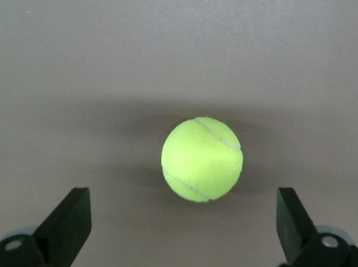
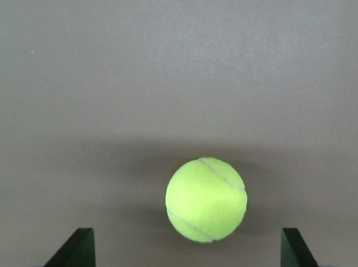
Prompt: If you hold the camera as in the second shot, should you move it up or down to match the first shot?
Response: Down.

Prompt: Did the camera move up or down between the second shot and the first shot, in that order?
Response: Down.

